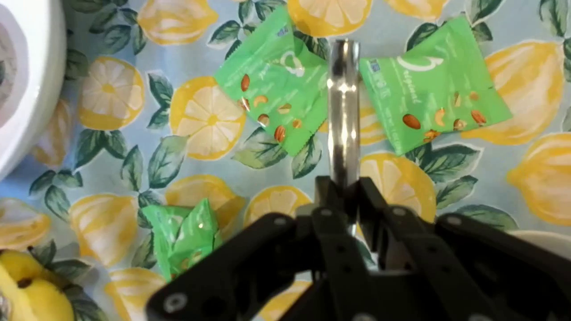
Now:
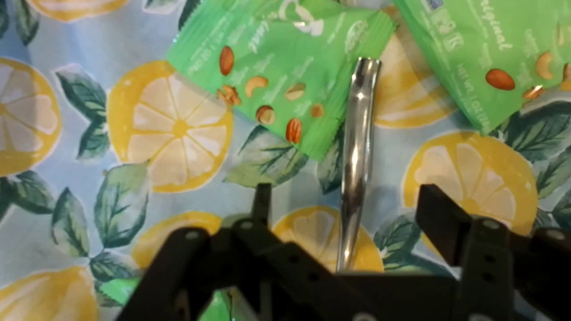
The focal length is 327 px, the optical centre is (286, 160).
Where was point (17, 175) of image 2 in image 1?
[110, 131]
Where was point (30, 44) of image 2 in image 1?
[137, 54]
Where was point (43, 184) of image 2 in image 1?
[123, 140]
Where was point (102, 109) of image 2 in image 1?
[169, 99]
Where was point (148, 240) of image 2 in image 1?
[176, 187]
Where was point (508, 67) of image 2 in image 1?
[417, 114]
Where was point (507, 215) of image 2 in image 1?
hidden
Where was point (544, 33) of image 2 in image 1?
[442, 97]
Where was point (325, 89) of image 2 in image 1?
[304, 111]
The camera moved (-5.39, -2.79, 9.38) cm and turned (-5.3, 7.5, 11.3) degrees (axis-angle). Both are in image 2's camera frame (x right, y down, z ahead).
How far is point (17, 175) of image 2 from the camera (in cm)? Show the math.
Same point in image 1: (110, 131)
Lens distortion: small
Corrected for the turn = (110, 131) rotated by (5.3, -7.5, -11.3) degrees = (43, 140)
Parallax in y = 140 − 175 = -35 px
Pixels from centre = 140 − 160 = -20 px
Depth = (focal length × move down − pixels from centre × move ahead) ÷ parallax = (327 × (-2.79) − (-20) × 9.38) ÷ (-35) = (-912.33 − (-187.6)) ÷ (-35) = -724.73 ÷ (-35) = 20.7 cm
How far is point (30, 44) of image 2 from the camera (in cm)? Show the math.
Same point in image 1: (137, 54)
Lens distortion: small
Corrected for the turn = (137, 54) rotated by (5.3, -7.5, -11.3) degrees = (52, 50)
Parallax in x = 52 − 30 = 22 px
Pixels from centre = 52 − 286 = -234 px
Depth = (focal length × move right − pixels from centre × move ahead) ÷ parallax = (327 × (-5.39) − (-234) × 9.38) ÷ 22 = (-1762.53 − (-2194.92)) ÷ 22 = 432.39 ÷ 22 = 19.7 cm
